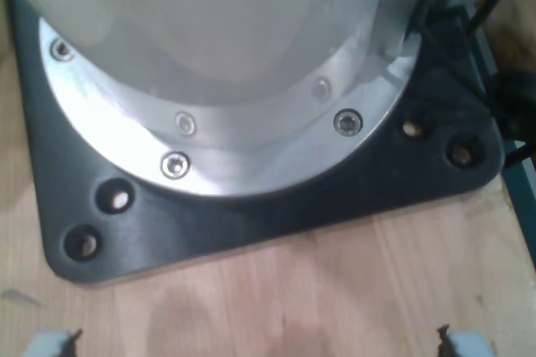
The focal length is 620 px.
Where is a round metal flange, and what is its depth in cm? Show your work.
Pixel: (257, 165)
Edges: (60, 105), (384, 119)
Size in pixels = √((384 - 60)² + (119 - 105)²) = 324 px
Actual size ≈ 10.0 cm
Depth = focal length × actual size / size in pixels = 620 × 10.0 / 324 = 19.1 cm
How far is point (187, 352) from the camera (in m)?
0.189
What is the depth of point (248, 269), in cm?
19.4
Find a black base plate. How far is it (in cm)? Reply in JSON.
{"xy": [167, 228], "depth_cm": 19.4}
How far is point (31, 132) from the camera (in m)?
0.203
